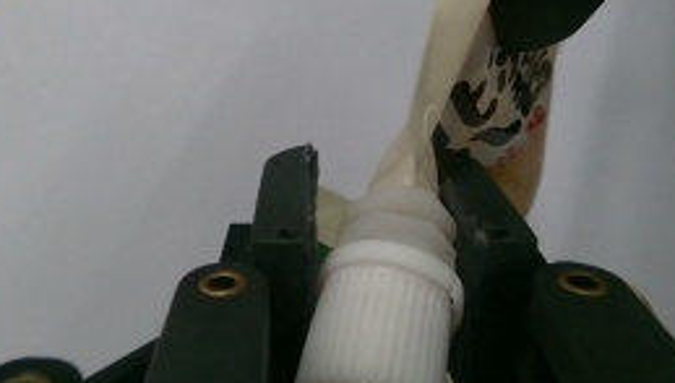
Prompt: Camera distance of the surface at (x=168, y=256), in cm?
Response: It's roughly 28 centimeters from the lens.

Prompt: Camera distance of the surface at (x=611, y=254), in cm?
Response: It's roughly 27 centimeters from the lens.

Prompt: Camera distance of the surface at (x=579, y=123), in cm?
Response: It's roughly 30 centimeters from the lens.

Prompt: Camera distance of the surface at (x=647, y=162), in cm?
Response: It's roughly 29 centimeters from the lens.

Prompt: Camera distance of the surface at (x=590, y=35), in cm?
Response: It's roughly 33 centimeters from the lens.

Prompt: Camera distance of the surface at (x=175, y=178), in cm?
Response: It's roughly 30 centimeters from the lens.

